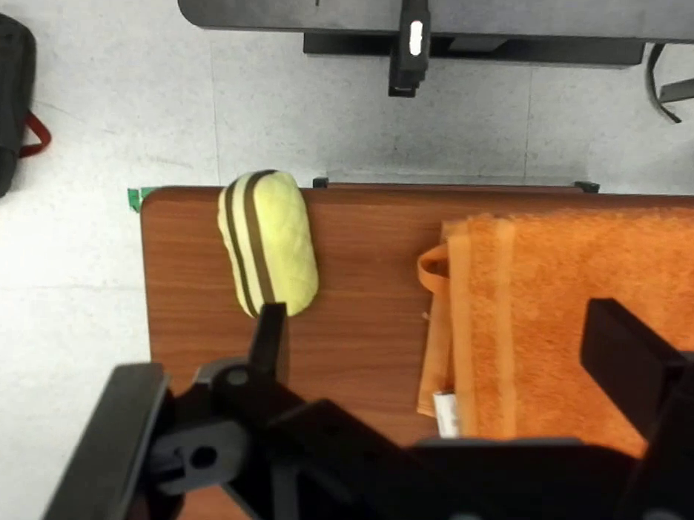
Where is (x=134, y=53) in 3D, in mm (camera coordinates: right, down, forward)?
(-414, -403, 1061)

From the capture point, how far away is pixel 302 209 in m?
0.316

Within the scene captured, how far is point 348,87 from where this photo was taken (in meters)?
1.035

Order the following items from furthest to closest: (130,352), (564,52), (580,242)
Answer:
1. (130,352)
2. (564,52)
3. (580,242)

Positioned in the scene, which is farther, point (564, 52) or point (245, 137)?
point (245, 137)

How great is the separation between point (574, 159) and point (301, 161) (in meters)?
0.522

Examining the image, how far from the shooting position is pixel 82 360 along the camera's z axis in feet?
4.108

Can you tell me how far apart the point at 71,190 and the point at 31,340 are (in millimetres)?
377

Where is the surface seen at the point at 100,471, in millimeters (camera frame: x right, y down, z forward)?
(-40, 34, 87)

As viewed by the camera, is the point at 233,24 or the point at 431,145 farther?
the point at 431,145

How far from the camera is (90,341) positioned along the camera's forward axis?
4.055ft

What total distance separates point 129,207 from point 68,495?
115.1cm

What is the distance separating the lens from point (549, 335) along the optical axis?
0.330 m

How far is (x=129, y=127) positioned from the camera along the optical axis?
1.101 meters

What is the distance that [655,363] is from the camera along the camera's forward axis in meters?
0.127

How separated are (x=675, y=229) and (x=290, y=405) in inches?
11.22

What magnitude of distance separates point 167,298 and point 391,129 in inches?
30.00

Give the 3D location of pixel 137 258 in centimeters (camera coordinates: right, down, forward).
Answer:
(-45.2, -0.4, 117.1)

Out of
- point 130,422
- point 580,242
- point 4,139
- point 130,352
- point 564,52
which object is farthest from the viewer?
point 130,352

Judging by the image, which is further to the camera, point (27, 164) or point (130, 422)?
point (27, 164)

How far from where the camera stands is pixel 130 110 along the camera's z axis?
1092 mm

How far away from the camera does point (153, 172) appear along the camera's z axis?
3.674ft

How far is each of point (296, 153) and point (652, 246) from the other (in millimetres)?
842
